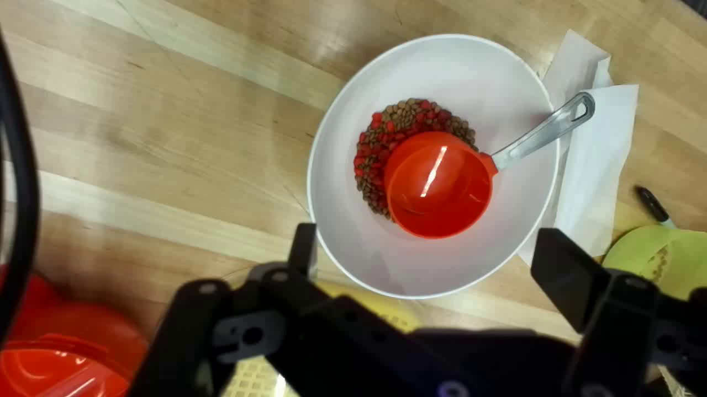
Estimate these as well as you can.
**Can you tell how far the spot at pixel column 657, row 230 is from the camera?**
411 millimeters.

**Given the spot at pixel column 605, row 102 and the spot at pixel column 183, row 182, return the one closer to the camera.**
The spot at pixel column 183, row 182.

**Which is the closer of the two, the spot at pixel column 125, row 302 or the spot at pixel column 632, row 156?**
The spot at pixel column 125, row 302.

